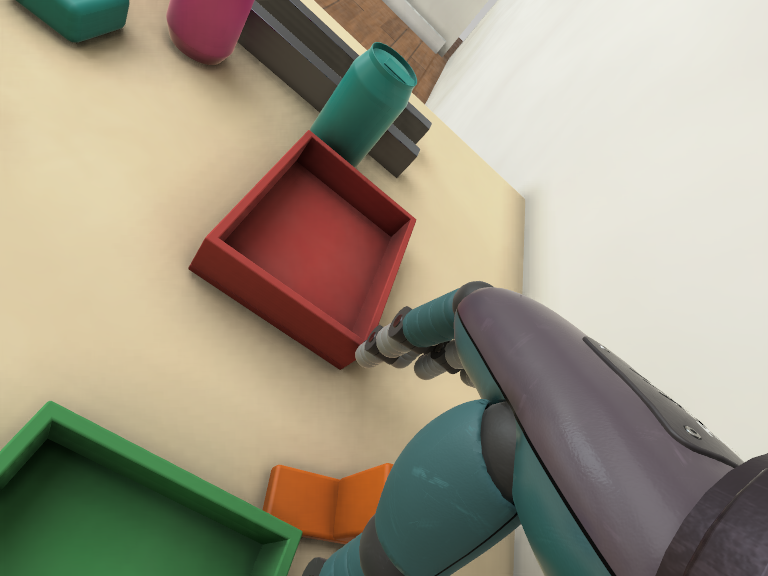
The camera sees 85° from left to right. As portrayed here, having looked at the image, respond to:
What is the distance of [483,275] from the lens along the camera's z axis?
1.299ft

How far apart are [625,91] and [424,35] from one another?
115.95 inches

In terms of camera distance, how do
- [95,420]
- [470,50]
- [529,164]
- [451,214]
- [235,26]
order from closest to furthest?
[95,420], [235,26], [451,214], [529,164], [470,50]

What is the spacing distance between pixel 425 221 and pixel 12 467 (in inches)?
12.43

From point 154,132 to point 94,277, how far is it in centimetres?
10.5

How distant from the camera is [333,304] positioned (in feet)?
0.854

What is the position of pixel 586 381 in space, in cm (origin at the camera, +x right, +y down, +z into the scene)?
(4.2, 1.9, 8.7)

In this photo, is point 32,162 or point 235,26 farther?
point 235,26

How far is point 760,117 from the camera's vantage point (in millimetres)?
312

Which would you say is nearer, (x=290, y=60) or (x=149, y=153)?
(x=149, y=153)

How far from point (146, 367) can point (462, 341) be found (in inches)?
5.63

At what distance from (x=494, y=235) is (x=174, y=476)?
37.9cm

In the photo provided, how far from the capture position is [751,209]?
0.886ft

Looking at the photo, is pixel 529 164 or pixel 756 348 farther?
pixel 529 164

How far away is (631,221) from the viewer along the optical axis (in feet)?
1.172

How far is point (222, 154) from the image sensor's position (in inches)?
10.72

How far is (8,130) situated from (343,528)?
0.240 metres

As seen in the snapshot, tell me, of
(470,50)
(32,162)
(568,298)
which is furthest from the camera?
(470,50)

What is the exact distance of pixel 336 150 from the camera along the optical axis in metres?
0.310

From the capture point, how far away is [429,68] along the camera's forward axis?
2.842m

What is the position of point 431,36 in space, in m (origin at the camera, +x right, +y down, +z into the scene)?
(0.339, -1.793, 3.000)

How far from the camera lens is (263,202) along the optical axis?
26.6 cm

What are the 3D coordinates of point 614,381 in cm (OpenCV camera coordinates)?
(4.8, 2.0, 8.8)
